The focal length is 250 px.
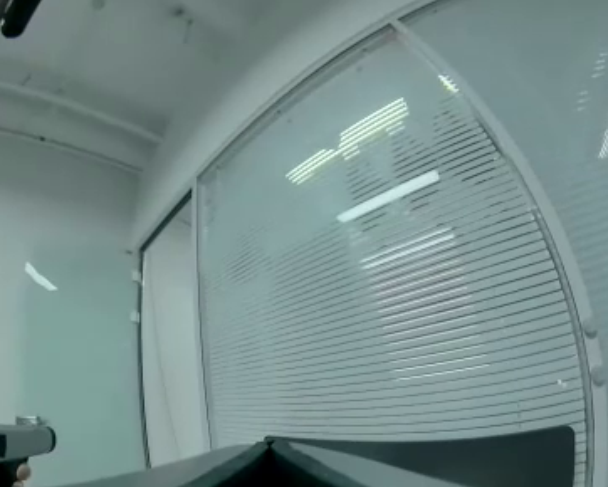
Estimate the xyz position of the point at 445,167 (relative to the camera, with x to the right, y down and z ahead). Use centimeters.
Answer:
(36.4, -21.0, 64.2)

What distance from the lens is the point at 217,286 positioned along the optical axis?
1051mm

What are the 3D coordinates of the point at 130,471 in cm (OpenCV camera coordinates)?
(-112.9, 140.6, 96.7)

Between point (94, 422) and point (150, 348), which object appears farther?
point (150, 348)

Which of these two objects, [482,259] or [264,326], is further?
[264,326]

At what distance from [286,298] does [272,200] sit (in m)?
0.396

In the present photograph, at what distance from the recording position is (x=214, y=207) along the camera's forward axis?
126.2cm

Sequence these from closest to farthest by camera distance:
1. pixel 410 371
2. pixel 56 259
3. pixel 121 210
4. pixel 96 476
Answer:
pixel 410 371 < pixel 96 476 < pixel 56 259 < pixel 121 210

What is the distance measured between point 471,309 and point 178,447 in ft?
6.975

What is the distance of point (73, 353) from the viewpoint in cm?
114.8

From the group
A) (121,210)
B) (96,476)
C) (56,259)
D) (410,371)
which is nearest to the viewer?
(410,371)

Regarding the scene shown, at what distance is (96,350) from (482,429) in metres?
2.008

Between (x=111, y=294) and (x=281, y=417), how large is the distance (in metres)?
1.603

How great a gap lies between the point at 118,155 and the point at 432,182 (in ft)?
8.710

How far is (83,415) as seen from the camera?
0.987 m

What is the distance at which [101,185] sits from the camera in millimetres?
1954

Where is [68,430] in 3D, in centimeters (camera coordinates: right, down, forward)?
(-146.2, 105.2, 87.3)

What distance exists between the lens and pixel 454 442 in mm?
369

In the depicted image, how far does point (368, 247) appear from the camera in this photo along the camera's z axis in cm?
69.8

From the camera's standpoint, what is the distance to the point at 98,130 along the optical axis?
1933 millimetres

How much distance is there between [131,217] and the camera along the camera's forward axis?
204.4cm

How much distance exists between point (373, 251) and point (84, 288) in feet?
6.214

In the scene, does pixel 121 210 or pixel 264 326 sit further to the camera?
pixel 121 210
